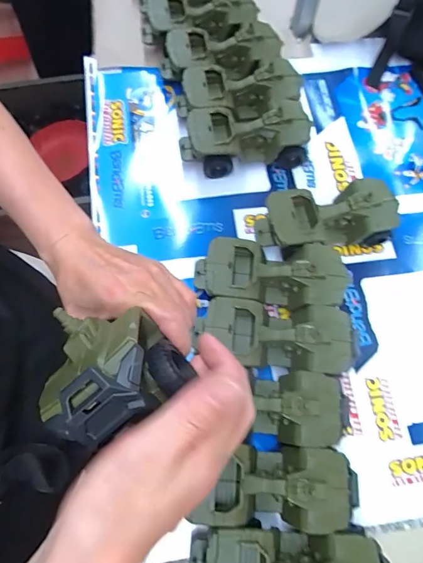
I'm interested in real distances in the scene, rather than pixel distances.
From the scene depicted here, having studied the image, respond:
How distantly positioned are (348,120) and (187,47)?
0.282m

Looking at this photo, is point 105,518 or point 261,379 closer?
point 105,518

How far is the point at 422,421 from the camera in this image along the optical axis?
0.502 m

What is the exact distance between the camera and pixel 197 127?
0.565 meters

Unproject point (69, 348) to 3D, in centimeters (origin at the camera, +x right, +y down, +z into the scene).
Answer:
(-8.6, 4.1, 24.6)

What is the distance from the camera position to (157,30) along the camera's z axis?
2.089ft

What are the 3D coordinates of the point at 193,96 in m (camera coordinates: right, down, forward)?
(-0.026, -0.270, 0.590)

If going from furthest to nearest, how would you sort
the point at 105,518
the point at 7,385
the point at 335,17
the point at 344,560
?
the point at 335,17
the point at 344,560
the point at 7,385
the point at 105,518

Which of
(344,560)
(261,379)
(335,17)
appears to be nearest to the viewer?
(344,560)

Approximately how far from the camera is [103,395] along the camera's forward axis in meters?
0.214

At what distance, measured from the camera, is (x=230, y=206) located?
602 mm

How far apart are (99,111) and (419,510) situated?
0.708 m

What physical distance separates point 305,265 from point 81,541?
1.233 ft

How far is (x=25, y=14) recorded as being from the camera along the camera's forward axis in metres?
1.139

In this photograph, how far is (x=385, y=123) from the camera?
0.669 metres

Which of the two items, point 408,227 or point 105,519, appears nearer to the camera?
point 105,519

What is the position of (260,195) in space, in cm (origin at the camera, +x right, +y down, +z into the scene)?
(7.3, -12.7, 59.9)

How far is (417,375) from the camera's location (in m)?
0.522

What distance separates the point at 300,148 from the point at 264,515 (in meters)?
0.478

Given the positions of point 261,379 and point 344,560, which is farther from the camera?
point 261,379

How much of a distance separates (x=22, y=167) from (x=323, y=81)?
21.54 inches

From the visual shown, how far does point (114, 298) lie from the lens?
27.3 centimetres

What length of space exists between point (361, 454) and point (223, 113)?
490 millimetres
